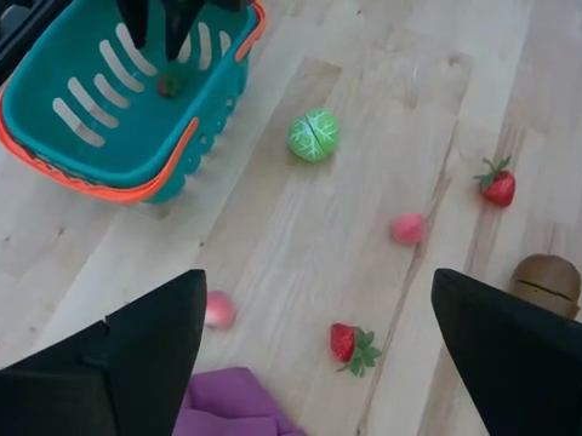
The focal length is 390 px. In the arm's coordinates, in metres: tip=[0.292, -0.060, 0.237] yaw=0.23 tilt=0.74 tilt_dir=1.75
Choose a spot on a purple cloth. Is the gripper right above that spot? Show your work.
Purple cloth: pixel (229, 406)
Spot straight below the gripper: (288, 353)
Error right in the picture ~ -0.048 m
Error up in the picture ~ -0.041 m
Picture right, in the arm's axes = (cos(yaw), sin(yaw)) = (cos(0.23), sin(0.23)) = (0.974, 0.228)
Picture up, in the arm's axes = (-sin(yaw), cos(yaw)) = (-0.228, 0.974)
Move = error right * picture right + error up * picture up = -0.048 * (0.974, 0.228) + (-0.041) * (-0.228, 0.974) = (-0.037, -0.051) m
Target = tip + move = (0.292, -0.060) + (-0.037, -0.051) = (0.255, -0.111) m
Length of the move = sqrt((-0.037)**2 + (-0.051)**2) = 0.063 m
Lined up (within 0.02 m)? 0.063 >= 0.02, so no
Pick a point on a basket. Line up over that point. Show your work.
Basket: pixel (117, 139)
Spot straight below the gripper: (288, 353)
Error right in the picture ~ -0.182 m
Error up in the picture ~ 0.215 m
Picture right, in the arm's axes = (cos(yaw), sin(yaw)) = (cos(0.23), sin(0.23)) = (0.974, 0.228)
Picture up, in the arm's axes = (-sin(yaw), cos(yaw)) = (-0.228, 0.974)
Move = error right * picture right + error up * picture up = -0.182 * (0.974, 0.228) + 0.215 * (-0.228, 0.974) = (-0.226, 0.168) m
Target = tip + move = (0.292, -0.060) + (-0.226, 0.168) = (0.066, 0.108) m
Length of the move = sqrt((-0.226)**2 + 0.168**2) = 0.282 m
Already lined up (within 0.02 m)? 0.282 >= 0.02, so no
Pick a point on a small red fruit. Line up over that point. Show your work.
Small red fruit: pixel (496, 182)
Spot straight below the gripper: (288, 353)
Error right in the picture ~ 0.198 m
Error up in the picture ~ 0.153 m
Picture right, in the arm's axes = (cos(yaw), sin(yaw)) = (cos(0.23), sin(0.23)) = (0.974, 0.228)
Picture up, in the arm's axes = (-sin(yaw), cos(yaw)) = (-0.228, 0.974)
Move = error right * picture right + error up * picture up = 0.198 * (0.974, 0.228) + 0.153 * (-0.228, 0.974) = (0.158, 0.194) m
Target = tip + move = (0.292, -0.060) + (0.158, 0.194) = (0.450, 0.134) m
Length of the move = sqrt(0.158**2 + 0.194**2) = 0.250 m
Already lined up (within 0.02 m)? 0.250 >= 0.02, so no
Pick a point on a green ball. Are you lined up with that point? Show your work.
Green ball: pixel (313, 135)
Spot straight below the gripper: (288, 353)
Error right in the picture ~ 0.022 m
Error up in the picture ~ 0.195 m
Picture right, in the arm's axes = (cos(yaw), sin(yaw)) = (cos(0.23), sin(0.23)) = (0.974, 0.228)
Picture up, in the arm's axes = (-sin(yaw), cos(yaw)) = (-0.228, 0.974)
Move = error right * picture right + error up * picture up = 0.022 * (0.974, 0.228) + 0.195 * (-0.228, 0.974) = (-0.023, 0.195) m
Target = tip + move = (0.292, -0.060) + (-0.023, 0.195) = (0.269, 0.135) m
Length of the move = sqrt((-0.023)**2 + 0.195**2) = 0.196 m
Lined up (within 0.02 m)? 0.196 >= 0.02, so no
